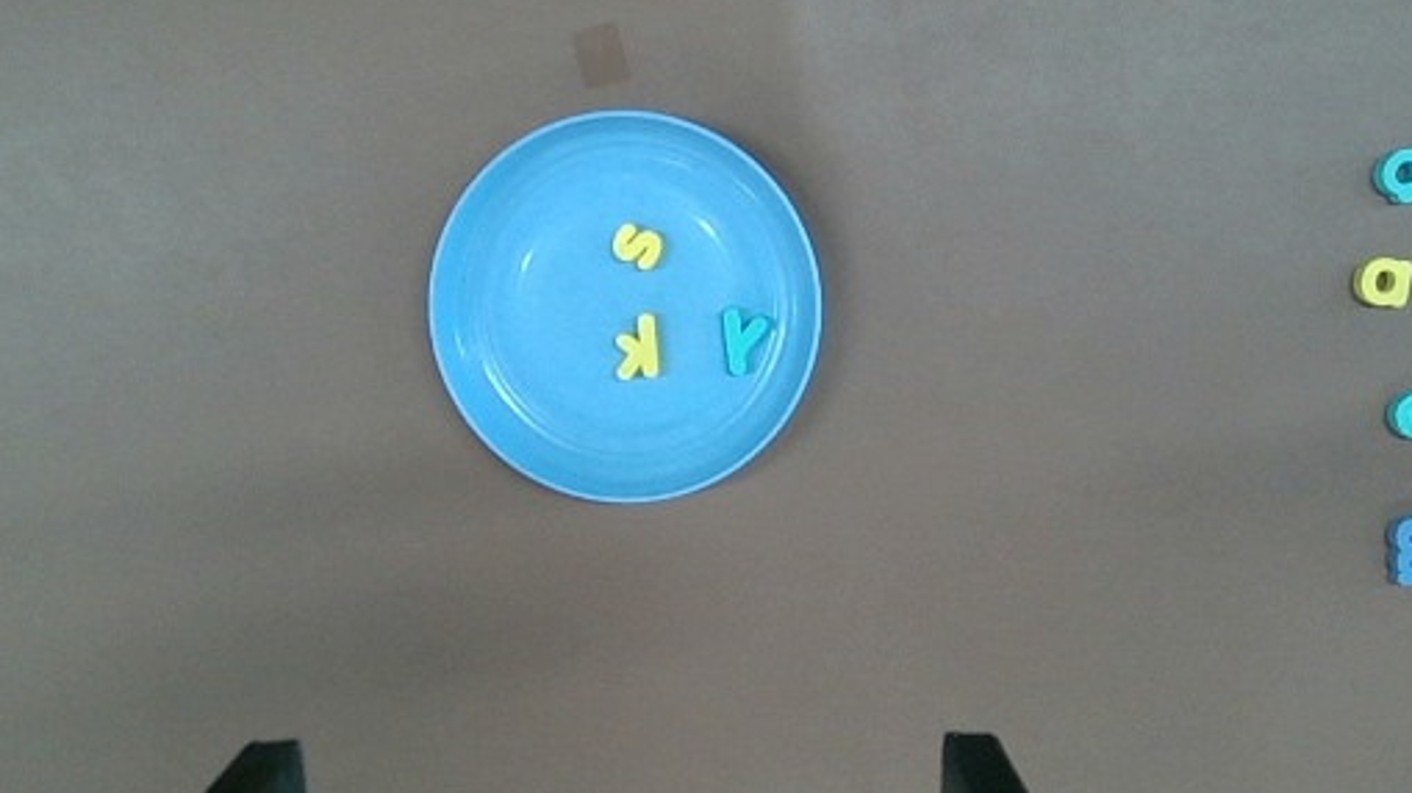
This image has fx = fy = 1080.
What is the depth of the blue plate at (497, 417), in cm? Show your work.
Actual span ≈ 19.9 cm
Edges: (428, 307), (822, 307)
Apparent span = 822 − 428 = 394 px
Distance = focal length × actual span ÷ apparent span = 1080 × 19.9 ÷ 394 = 54.5 cm
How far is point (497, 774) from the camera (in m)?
0.596
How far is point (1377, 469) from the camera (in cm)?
56.1
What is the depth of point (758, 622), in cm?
58.1
